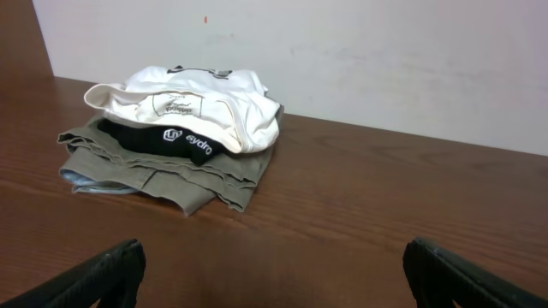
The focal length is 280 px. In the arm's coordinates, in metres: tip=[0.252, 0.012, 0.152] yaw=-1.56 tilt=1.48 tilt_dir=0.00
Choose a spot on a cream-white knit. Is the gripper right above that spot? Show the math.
Cream-white knit: at (201, 108)
Where the gripper would land: below the image
Offset right in the image ≈ -0.083 m
Offset up in the image ≈ 0.258 m
Image right, in the arm's axes = (cos(yaw), sin(yaw)) = (cos(-1.56), sin(-1.56)) = (0.011, -1.000)
Image up, in the arm's axes = (-sin(yaw), cos(yaw)) = (1.000, 0.011)
Move = offset right * image right + offset up * image up = -0.083 * (0.011, -1.000) + 0.258 * (1.000, 0.011) = (0.257, 0.086) m
Target = tip + move = (0.252, 0.012) + (0.257, 0.086) = (0.509, 0.098) m
Length of the move = sqrt(0.257^2 + 0.086^2) = 0.271 m
Lined up (within 0.02 m)? 0.271 >= 0.02, so no
